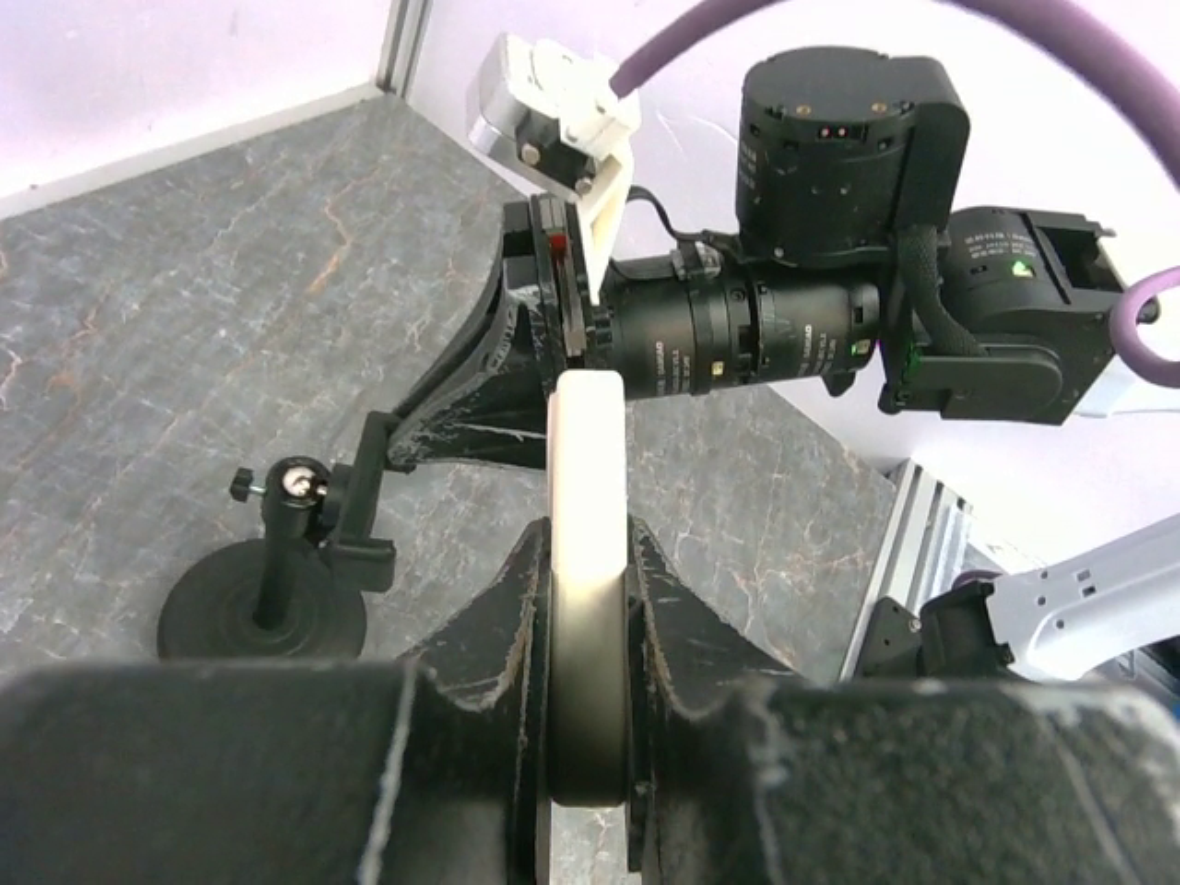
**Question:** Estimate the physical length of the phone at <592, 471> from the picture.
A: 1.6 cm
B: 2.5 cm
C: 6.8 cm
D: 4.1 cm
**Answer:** C

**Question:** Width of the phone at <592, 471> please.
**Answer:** 1.1 cm

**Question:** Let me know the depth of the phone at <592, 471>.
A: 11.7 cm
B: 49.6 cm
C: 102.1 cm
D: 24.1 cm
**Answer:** A

